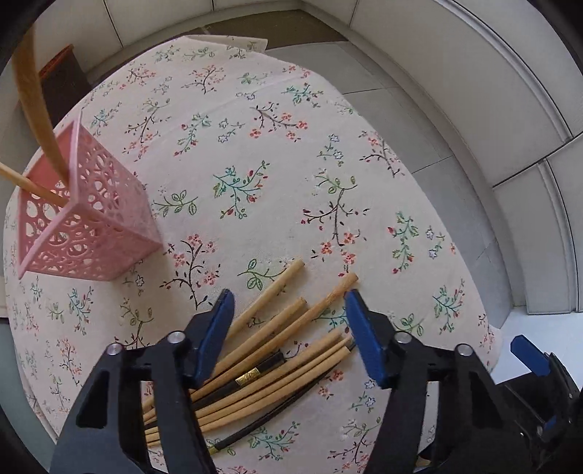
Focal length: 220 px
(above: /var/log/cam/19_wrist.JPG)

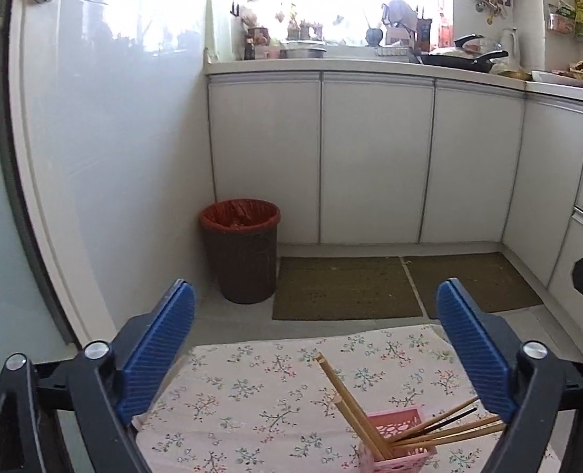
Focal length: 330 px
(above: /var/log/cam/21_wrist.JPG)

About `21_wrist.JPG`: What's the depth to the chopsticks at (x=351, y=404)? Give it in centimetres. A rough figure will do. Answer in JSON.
{"result_cm": 31}
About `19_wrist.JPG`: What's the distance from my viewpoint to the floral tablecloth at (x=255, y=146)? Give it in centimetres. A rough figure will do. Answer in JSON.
{"result_cm": 19}
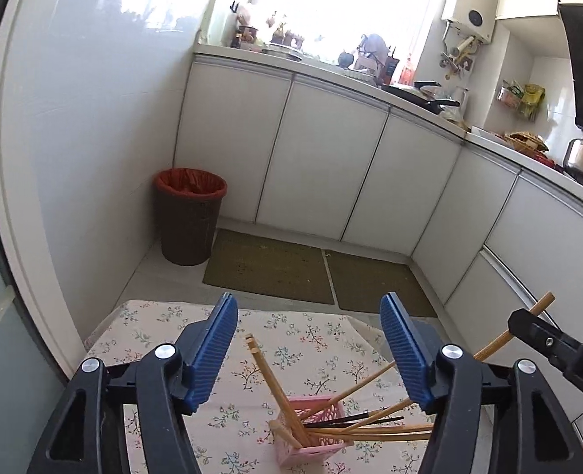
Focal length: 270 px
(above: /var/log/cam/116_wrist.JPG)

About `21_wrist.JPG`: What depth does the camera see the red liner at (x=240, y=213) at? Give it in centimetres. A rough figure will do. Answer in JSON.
{"result_cm": 117}
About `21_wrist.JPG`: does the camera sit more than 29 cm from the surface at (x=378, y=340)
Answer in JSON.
{"result": true}
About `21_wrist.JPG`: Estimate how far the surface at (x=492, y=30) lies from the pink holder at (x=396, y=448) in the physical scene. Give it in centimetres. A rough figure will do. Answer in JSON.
{"result_cm": 188}
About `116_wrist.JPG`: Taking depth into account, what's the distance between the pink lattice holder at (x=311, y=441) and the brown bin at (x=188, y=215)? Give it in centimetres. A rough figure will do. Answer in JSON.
{"result_cm": 76}
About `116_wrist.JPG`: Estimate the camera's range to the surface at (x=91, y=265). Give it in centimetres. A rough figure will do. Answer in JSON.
{"result_cm": 55}
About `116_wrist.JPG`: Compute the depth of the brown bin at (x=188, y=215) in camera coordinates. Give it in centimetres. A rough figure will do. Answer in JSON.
{"result_cm": 87}
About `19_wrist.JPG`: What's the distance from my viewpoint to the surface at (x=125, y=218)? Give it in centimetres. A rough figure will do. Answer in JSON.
{"result_cm": 11}
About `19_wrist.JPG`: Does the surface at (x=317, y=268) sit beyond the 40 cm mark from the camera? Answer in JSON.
{"result": false}
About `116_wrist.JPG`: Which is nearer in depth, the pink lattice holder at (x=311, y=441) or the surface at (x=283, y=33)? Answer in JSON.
{"result": "pink lattice holder at (x=311, y=441)"}
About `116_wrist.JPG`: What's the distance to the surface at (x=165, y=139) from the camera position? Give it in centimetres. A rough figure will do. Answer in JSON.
{"result_cm": 89}
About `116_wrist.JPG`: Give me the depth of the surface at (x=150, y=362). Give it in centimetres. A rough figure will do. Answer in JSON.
{"result_cm": 7}
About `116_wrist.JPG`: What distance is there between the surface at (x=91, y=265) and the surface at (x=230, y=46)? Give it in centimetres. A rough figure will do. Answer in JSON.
{"result_cm": 124}
